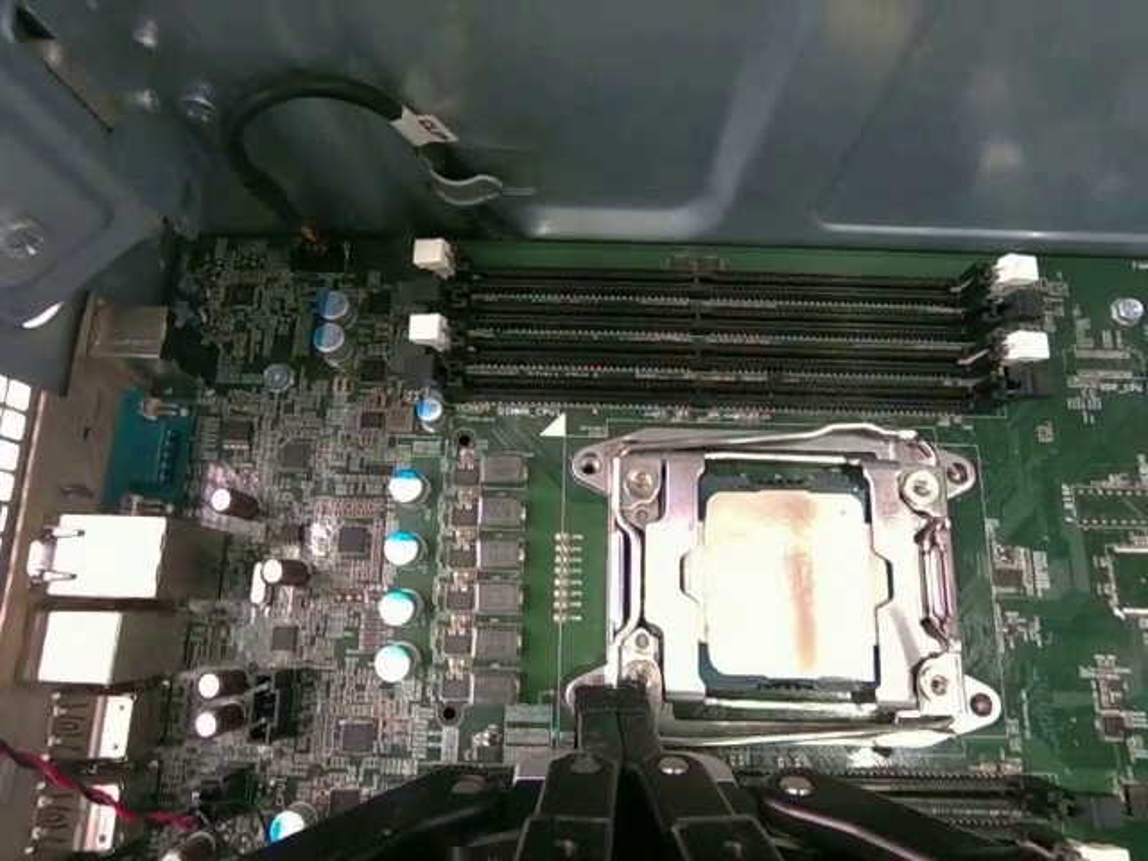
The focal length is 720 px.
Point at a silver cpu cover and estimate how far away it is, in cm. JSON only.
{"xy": [782, 608], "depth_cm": 16.5}
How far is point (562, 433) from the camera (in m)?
0.183
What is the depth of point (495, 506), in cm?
17.1
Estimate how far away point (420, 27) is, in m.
0.129
